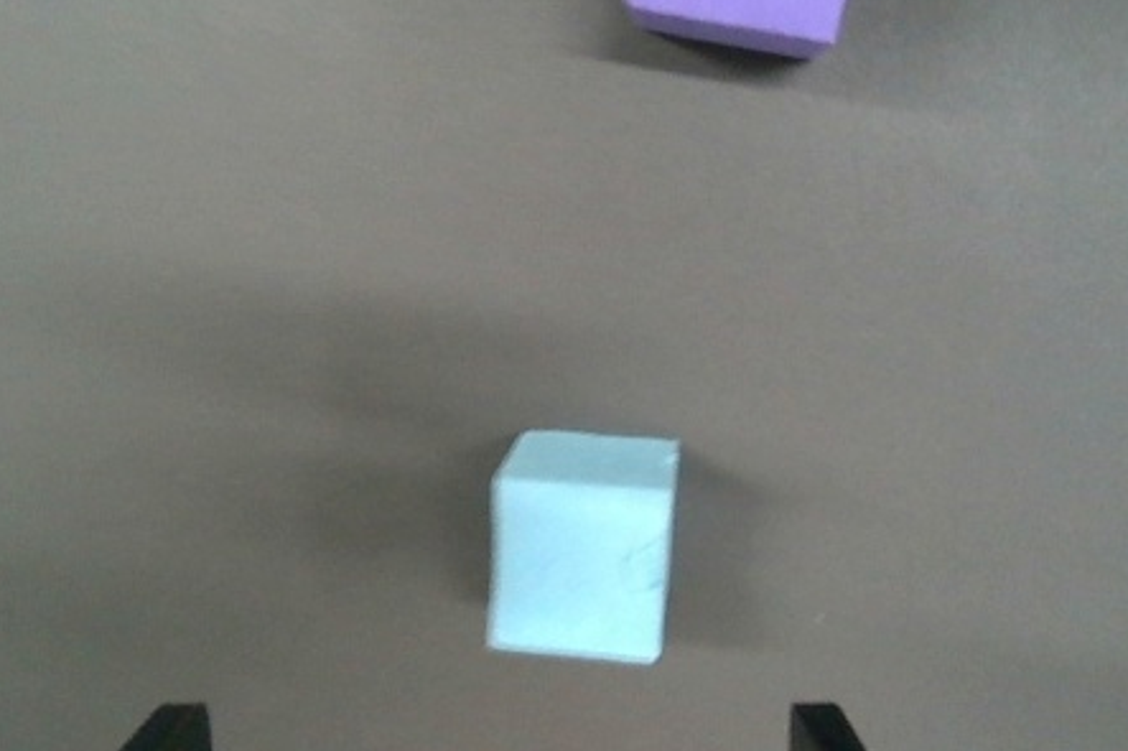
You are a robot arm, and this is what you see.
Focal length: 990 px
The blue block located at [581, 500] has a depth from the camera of 12.7 inches.
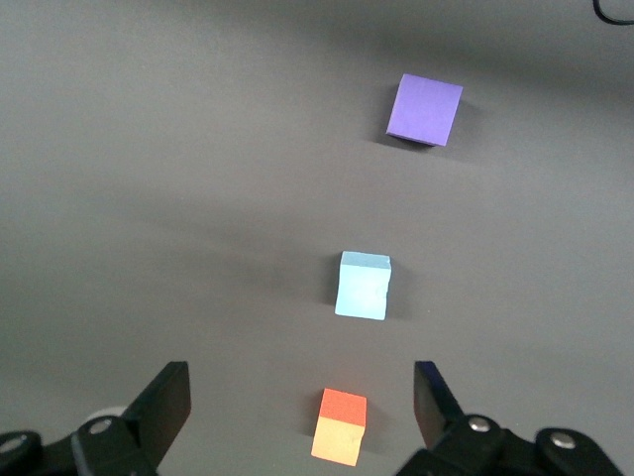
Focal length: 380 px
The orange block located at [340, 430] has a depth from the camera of 19.1 inches.
